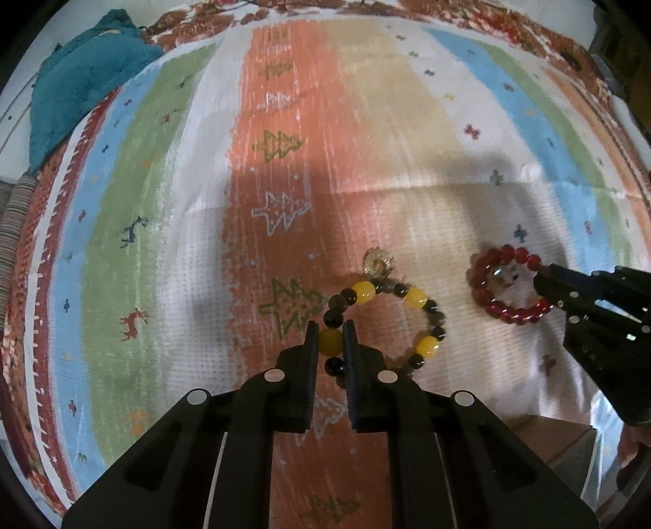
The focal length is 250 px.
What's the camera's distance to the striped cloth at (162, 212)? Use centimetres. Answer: That's 17 cm.
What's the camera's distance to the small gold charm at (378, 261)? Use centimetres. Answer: That's 16 cm.
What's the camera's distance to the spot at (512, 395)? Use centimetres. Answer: That's 13 cm.
